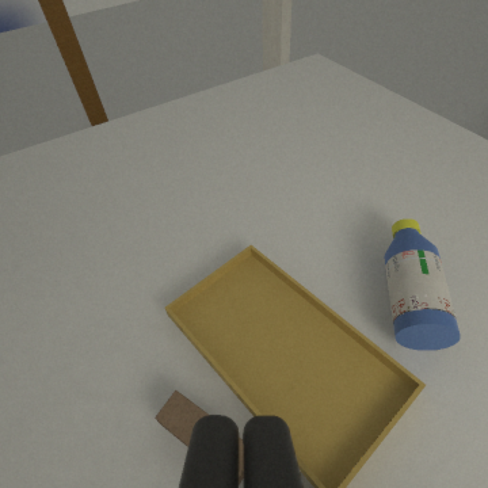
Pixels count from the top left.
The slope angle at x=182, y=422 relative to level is 0 deg.
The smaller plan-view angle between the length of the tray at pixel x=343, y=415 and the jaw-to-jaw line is 49 deg.
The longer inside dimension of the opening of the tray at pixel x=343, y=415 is 22.3cm.
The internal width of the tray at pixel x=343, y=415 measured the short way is 12.1cm.
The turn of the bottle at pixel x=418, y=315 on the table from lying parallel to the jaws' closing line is 81 deg.
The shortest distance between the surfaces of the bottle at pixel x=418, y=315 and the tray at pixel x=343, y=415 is 1.8cm.
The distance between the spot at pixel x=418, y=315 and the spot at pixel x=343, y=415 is 11.3cm.
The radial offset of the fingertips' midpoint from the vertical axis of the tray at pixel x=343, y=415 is 13.1cm.
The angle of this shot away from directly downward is 41 deg.
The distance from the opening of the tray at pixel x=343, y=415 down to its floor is 1.4cm.
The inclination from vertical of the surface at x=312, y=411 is 90 deg.
